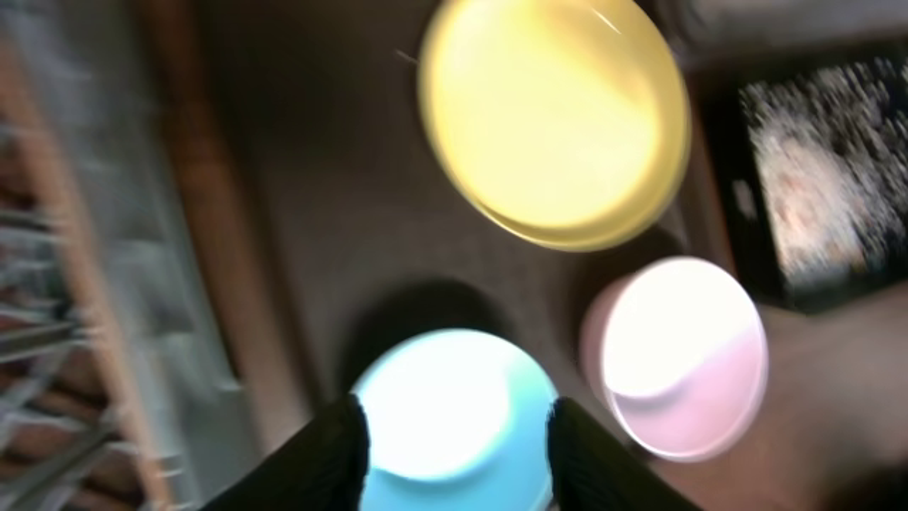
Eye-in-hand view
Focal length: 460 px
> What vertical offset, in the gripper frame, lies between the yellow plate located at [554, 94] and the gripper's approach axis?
up 0.033 m
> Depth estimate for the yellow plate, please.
0.309 m
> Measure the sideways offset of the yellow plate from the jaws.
right 0.065 m
